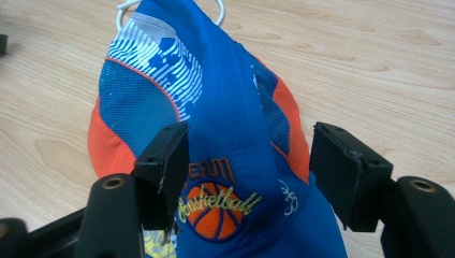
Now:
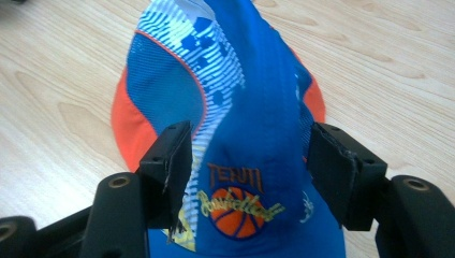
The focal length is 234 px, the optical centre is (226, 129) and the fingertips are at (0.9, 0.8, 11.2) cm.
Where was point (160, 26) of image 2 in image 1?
[128, 51]
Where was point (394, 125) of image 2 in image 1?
[369, 115]
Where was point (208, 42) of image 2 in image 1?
[174, 59]
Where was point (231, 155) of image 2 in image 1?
[198, 149]
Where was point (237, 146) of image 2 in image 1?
[205, 140]
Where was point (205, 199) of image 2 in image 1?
[181, 203]
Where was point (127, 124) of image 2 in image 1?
[103, 148]
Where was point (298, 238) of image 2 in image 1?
[286, 233]
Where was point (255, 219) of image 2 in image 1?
[234, 214]
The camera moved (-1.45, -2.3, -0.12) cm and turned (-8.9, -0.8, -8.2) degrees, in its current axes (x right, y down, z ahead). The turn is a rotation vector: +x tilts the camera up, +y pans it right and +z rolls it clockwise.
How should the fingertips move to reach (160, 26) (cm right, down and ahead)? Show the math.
Match in image 1: (128, 51)
Lens distortion: small
Without the rotation = (128, 51) rotated by (8.9, 0.8, 8.2) degrees = (140, -6)
Parallax in y = -6 - 26 = -32 px
Pixels from centre = -6 - 129 = -135 px
Depth = (focal length · move down - pixels from centre · move ahead) / parallax = (234 · (-2.3) - (-135) · (-0.12)) / (-32) = (-538.2 - 16.2) / (-32) = -554.4 / (-32) = 17.3 cm
Right of the camera = (x - centre x) · depth / focal length = (160 - 226) · 17.3 / 234 = -4.9 cm
Down from the camera = (y - centre y) · depth / focal length = (26 - 129) · 17.3 / 234 = -7.6 cm
From the fingertips = (right, down, depth) - fingertips = (-4.9, -7.6, 17.3) - (0.9, 0.8, 11.2) = (-5.8, -8.4, 6.1) cm
Between the fingers? no
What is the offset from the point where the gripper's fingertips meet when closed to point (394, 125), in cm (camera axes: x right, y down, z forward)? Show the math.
Match in image 1: (369, 115)
Lens distortion: small
Without the rotation = (369, 115) rotated by (8.9, 0.8, 8.2) degrees = (379, 99)
Parallax in y = 99 - 125 = -26 px
Pixels from centre = 99 - 129 = -30 px
Depth = (focal length · move down - pixels from centre · move ahead) / parallax = (234 · (-2.3) - (-30) · (-0.12)) / (-26) = (-538.2 - 3.6) / (-26) = -541.8 / (-26) = 20.8 cm
Right of the camera ≈ 15.1 cm
Down from the camera ≈ -0.4 cm
From the fingertips = (right, down, depth) - fingertips = (15.1, -0.4, 20.8) - (0.9, 0.8, 11.2) = (14.2, -1.2, 9.6) cm
Between the fingers? no
